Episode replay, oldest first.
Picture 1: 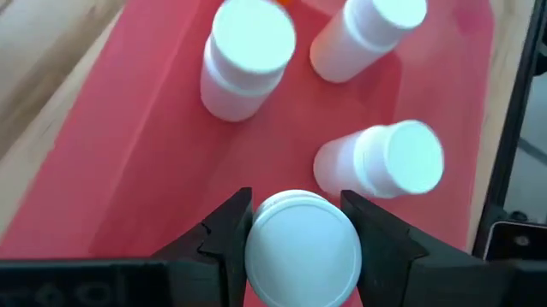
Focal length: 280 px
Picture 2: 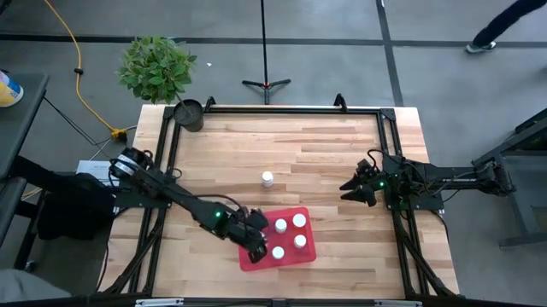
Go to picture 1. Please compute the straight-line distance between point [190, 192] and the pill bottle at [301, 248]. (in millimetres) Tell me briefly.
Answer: The straight-line distance between point [190, 192] and the pill bottle at [301, 248] is 106 mm.
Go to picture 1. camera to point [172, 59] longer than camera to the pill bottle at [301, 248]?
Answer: Yes
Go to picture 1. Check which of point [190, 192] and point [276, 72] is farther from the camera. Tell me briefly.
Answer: Of point [190, 192] and point [276, 72], the camera is farther from point [190, 192].
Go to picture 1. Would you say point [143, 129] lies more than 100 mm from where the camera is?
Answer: Yes
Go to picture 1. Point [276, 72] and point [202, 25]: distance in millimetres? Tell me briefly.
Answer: Measured in 3D, the distance from point [276, 72] to point [202, 25] is 98 mm.
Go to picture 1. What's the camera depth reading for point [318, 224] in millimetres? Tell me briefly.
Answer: Measured from the camera, point [318, 224] is 81 mm away.
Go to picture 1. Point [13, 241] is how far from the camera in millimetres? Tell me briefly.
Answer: Measured from the camera, point [13, 241] is 141 mm away.
